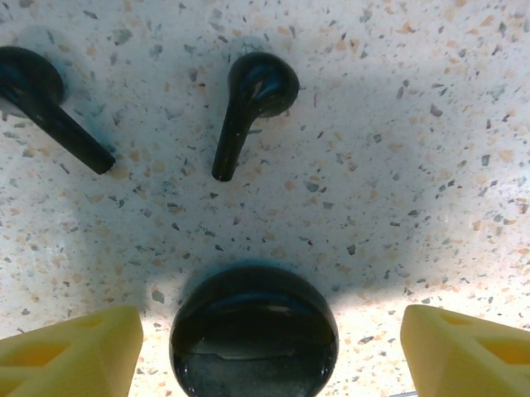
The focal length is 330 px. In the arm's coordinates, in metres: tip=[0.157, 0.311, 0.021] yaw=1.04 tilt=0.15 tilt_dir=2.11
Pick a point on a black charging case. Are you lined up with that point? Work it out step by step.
Black charging case: pixel (254, 331)
Where the gripper would land: (270, 322)
Error right in the picture ≈ -0.004 m
Error up in the picture ≈ 0.000 m
Picture right, in the arm's axes = (cos(yaw), sin(yaw)) = (cos(1.04), sin(1.04)) = (0.506, 0.862)
Picture up, in the arm's axes = (-sin(yaw), cos(yaw)) = (-0.862, 0.506)
Move = error right × picture right + error up × picture up = -0.004 × (0.506, 0.862) + 0.000 × (-0.862, 0.506) = (-0.002, -0.003) m
Target = tip + move = (0.157, 0.311) + (-0.002, -0.003) = (0.155, 0.308) m
Length of the move = √((-0.002)² + (-0.003)²) = 0.004 m
Lined up (within 0.02 m)? 0.004 < 0.02, so yes
